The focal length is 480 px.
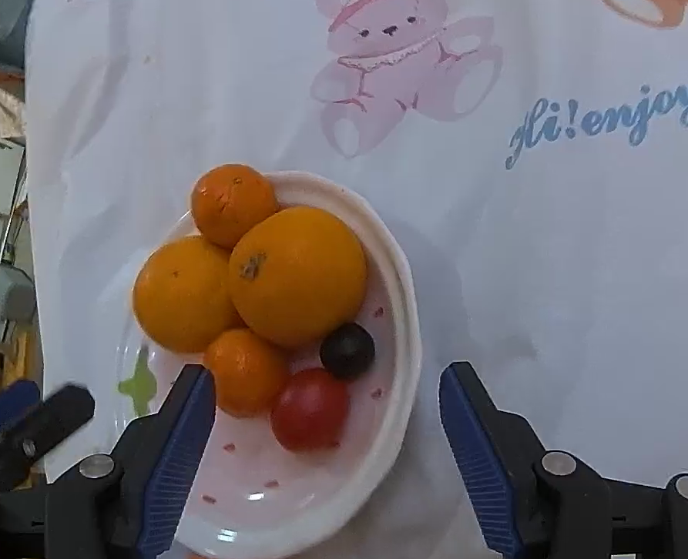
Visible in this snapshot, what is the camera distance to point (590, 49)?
16.8 cm

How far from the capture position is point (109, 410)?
27.3 centimetres

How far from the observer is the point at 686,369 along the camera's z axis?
0.13 m

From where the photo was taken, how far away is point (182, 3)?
0.36 meters

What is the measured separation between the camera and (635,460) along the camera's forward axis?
5.09 inches

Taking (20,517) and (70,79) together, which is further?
(70,79)

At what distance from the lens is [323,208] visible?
222 mm

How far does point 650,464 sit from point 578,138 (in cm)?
12.4

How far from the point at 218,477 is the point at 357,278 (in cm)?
13.2

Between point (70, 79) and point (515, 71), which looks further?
point (70, 79)

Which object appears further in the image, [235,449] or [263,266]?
[235,449]

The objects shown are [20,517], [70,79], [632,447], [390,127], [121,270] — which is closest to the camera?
[20,517]

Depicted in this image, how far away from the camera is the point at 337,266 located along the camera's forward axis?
0.19m

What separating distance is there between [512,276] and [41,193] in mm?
402

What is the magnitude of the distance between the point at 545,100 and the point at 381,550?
20.1 cm

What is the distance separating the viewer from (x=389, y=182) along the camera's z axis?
0.725ft

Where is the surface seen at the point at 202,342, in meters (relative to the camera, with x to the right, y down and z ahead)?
(-0.071, 0.032, 0.229)

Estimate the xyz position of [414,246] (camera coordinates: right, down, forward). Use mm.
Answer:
(31, -14, 206)

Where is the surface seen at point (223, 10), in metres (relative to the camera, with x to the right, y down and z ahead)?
(-0.096, -0.217, 0.330)

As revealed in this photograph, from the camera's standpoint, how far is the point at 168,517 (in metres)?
0.08

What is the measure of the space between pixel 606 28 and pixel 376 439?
20.3 cm

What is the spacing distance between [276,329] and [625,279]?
0.458 ft

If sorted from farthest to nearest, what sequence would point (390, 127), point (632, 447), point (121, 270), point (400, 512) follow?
point (121, 270)
point (390, 127)
point (400, 512)
point (632, 447)
